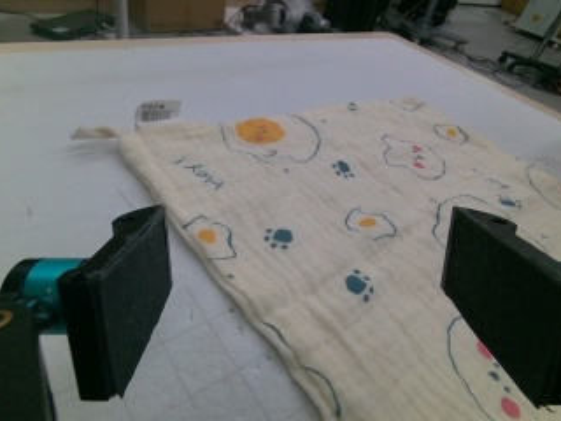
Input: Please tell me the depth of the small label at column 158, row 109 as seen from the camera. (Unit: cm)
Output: 26.9 cm or so.
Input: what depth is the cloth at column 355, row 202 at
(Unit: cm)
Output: It's about 23.7 cm away.
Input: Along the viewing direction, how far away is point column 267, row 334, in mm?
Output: I'd estimate 157 mm.
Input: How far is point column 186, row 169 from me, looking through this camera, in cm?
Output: I'd estimate 22.8 cm.
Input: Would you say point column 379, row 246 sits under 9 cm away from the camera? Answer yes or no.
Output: no
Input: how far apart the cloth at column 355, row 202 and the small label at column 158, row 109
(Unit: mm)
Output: Around 152 mm.
